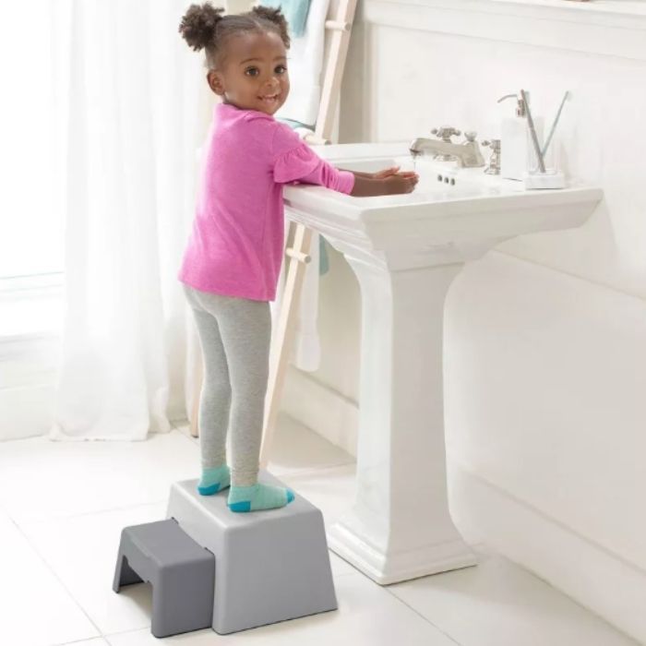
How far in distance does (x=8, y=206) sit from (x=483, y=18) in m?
1.99

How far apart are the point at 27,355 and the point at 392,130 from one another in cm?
145

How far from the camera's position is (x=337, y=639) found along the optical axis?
4439 millimetres

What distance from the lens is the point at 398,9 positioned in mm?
5317

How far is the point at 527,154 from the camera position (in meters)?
4.54

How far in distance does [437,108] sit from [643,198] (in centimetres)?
102

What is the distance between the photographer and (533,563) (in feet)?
16.1

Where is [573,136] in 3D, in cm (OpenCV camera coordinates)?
(51, -38, 448)

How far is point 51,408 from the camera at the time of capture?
6367 mm

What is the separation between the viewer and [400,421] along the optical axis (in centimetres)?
481

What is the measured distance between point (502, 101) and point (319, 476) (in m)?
1.47

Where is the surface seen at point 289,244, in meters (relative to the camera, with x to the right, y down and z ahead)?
(-0.09, -0.21, 5.92)

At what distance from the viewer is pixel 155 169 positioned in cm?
614

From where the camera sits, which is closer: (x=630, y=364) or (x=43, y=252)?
(x=630, y=364)

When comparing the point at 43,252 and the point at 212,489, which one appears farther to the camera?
the point at 43,252

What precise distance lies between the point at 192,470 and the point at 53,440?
0.54 metres

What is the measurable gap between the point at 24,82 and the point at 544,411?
2.16 m

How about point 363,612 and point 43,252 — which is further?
point 43,252

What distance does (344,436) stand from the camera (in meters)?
6.20

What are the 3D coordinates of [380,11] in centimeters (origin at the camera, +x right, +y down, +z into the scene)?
(14, -77, 544)

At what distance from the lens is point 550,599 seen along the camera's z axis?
472 cm
